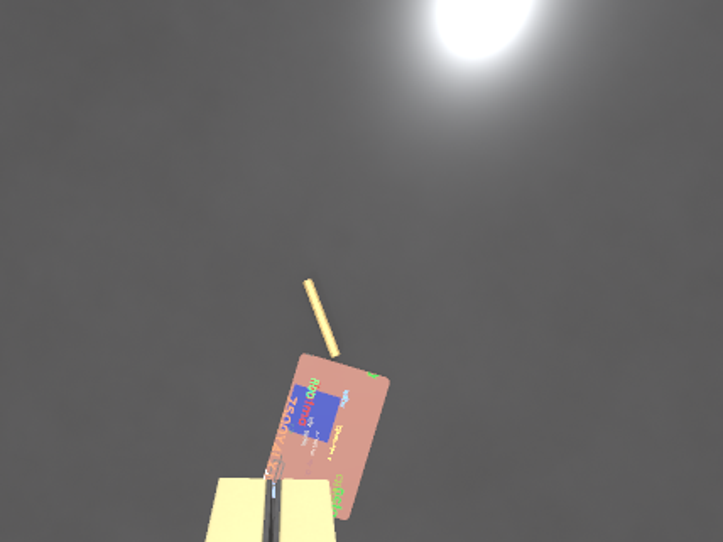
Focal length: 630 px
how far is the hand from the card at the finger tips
approximately 0.237 m

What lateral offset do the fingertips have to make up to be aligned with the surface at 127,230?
0.099 m to the left

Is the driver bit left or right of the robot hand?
right

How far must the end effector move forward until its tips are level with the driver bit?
approximately 0.222 m

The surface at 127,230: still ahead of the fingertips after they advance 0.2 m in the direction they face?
yep

